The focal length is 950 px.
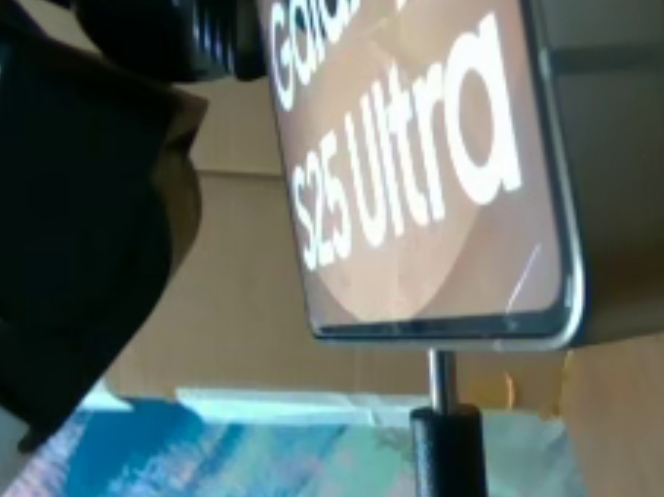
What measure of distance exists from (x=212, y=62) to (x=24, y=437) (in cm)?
10.0

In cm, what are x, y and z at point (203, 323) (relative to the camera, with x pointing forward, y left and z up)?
(81.3, 10.5, -6.4)

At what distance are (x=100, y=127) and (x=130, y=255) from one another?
0.098ft

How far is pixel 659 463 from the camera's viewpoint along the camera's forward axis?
1.880 feet

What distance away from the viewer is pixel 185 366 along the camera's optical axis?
0.83 meters

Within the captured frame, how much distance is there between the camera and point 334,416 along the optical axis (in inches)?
33.61

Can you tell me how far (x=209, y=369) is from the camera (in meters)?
0.83

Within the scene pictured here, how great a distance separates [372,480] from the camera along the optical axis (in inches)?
35.15

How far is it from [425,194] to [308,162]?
3.6 centimetres

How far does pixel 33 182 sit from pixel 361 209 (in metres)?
0.16

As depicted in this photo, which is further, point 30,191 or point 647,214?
point 30,191

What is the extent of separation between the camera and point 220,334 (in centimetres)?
81.6

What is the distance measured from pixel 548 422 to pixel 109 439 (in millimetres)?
400

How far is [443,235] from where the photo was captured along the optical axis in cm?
6.3

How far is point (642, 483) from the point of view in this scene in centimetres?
60.1

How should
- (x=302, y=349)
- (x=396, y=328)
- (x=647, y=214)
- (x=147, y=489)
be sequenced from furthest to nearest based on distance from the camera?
(x=147, y=489), (x=302, y=349), (x=396, y=328), (x=647, y=214)

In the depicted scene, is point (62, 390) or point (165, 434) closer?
point (62, 390)

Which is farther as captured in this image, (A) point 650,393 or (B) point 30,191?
(A) point 650,393

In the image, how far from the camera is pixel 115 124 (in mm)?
223

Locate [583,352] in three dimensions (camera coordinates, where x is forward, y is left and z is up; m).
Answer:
(0.755, -0.206, -0.085)

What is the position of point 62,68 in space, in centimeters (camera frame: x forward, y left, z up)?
(22.5, 6.0, 4.0)

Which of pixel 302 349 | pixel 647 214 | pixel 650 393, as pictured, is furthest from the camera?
pixel 302 349
